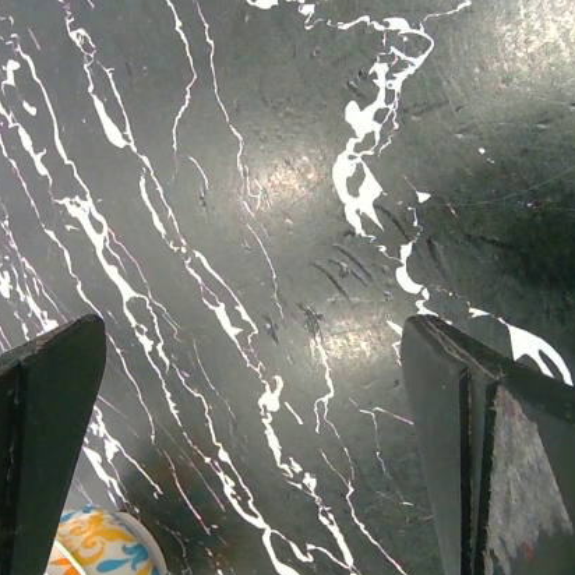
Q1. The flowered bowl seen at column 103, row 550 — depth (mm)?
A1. Around 311 mm.

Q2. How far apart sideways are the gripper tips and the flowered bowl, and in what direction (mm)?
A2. 95 mm left.

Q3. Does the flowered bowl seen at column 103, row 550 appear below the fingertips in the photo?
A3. Yes.

